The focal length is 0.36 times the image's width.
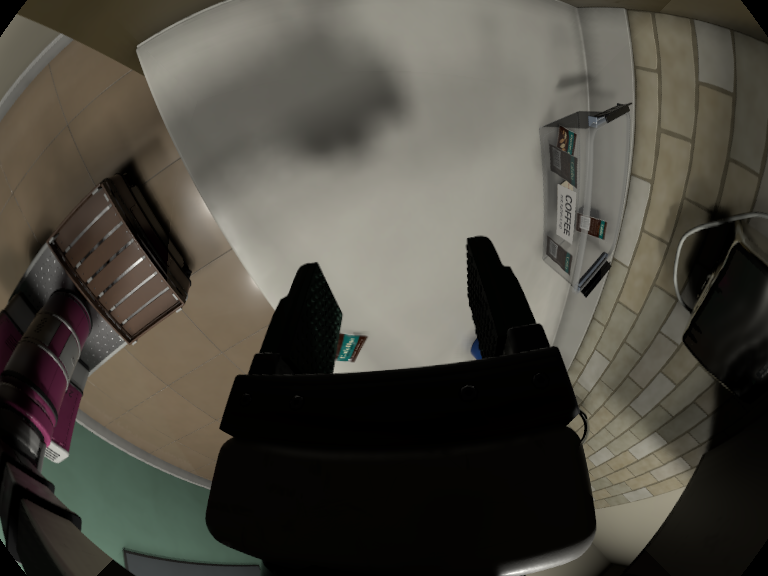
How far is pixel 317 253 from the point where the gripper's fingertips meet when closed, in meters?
0.180

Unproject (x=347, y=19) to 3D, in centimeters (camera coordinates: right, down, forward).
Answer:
(-3.4, -25.0, 16.9)

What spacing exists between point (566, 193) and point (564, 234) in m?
0.084

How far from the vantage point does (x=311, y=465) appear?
0.052m

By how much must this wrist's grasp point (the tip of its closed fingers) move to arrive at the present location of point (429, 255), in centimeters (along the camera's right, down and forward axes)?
(5.5, -4.0, 23.6)

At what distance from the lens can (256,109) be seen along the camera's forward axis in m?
0.187

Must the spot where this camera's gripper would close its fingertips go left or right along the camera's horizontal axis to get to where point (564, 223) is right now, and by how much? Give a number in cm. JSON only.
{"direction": "right", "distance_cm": 30.7}

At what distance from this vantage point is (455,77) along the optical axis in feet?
0.809

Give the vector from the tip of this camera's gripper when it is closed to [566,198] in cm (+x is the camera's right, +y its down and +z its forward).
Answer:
(29.0, -14.2, 23.4)

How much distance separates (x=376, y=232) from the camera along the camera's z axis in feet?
1.019

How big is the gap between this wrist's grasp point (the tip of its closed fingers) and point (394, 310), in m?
0.260

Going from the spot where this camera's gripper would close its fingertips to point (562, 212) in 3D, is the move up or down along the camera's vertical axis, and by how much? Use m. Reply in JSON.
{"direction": "up", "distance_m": 0.125}

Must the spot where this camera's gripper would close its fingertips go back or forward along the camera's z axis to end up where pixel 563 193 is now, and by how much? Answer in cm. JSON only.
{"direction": "forward", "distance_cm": 23.5}

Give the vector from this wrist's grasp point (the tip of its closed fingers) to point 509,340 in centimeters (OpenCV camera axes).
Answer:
(3.0, 1.9, -5.9)

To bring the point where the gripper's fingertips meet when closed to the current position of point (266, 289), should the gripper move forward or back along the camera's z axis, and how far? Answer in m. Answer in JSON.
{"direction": "forward", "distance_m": 0.150}

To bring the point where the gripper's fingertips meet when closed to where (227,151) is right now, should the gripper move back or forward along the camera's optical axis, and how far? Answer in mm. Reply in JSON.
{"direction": "forward", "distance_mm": 63}

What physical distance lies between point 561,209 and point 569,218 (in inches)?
0.83

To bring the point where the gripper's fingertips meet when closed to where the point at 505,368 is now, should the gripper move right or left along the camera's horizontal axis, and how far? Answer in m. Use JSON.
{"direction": "right", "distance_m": 0.023}

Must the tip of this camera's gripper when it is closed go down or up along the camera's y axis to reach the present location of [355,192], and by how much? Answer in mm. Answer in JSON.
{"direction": "up", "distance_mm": 95}

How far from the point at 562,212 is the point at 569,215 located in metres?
0.016
